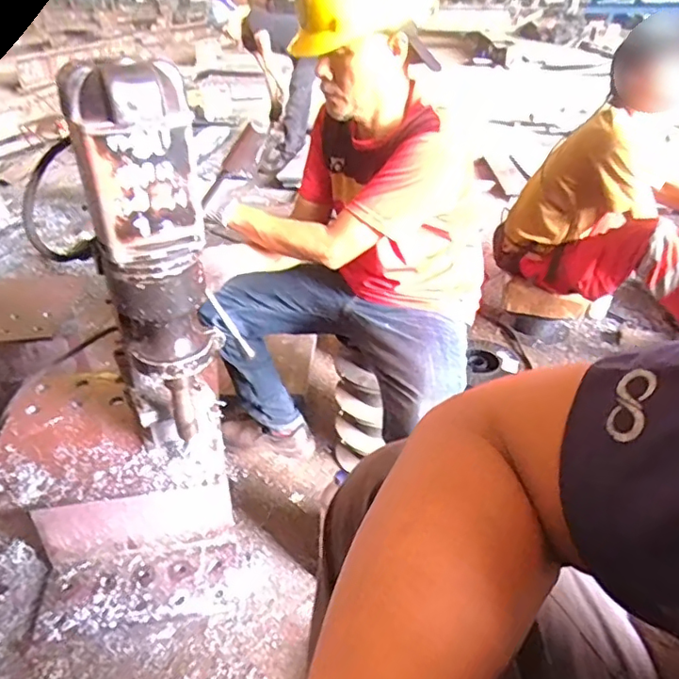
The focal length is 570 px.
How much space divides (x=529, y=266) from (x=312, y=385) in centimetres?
89.7

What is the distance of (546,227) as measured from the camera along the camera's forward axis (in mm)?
2021

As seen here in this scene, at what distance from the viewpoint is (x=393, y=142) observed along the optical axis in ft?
3.764

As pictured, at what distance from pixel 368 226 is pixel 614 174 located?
1.114 m

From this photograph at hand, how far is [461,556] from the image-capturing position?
0.218m

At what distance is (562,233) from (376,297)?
1.069 m

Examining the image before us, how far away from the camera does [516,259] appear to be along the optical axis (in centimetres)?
207.9

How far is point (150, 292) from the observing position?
2.588ft

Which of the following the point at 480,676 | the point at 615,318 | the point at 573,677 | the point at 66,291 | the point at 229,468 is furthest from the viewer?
the point at 615,318

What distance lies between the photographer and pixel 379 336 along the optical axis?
1.195m

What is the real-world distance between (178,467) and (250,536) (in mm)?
441

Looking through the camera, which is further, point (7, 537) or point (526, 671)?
point (7, 537)

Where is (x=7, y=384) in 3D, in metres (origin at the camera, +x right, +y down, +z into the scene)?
(-0.999, 0.136, 1.697)

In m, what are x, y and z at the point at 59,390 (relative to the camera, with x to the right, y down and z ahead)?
(-0.613, 0.111, 1.238)

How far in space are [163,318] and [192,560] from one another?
2.457ft

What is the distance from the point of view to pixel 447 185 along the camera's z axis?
1.096 m

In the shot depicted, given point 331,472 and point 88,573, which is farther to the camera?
point 331,472

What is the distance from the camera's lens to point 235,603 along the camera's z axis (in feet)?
4.065

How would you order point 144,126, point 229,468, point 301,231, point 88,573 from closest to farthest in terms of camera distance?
point 144,126 < point 301,231 < point 88,573 < point 229,468

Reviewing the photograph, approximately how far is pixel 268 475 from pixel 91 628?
56.8 cm

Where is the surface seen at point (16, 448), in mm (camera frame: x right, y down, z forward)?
(-612, 207, 1069)

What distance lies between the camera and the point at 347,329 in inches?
53.28

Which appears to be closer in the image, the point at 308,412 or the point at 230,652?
the point at 230,652
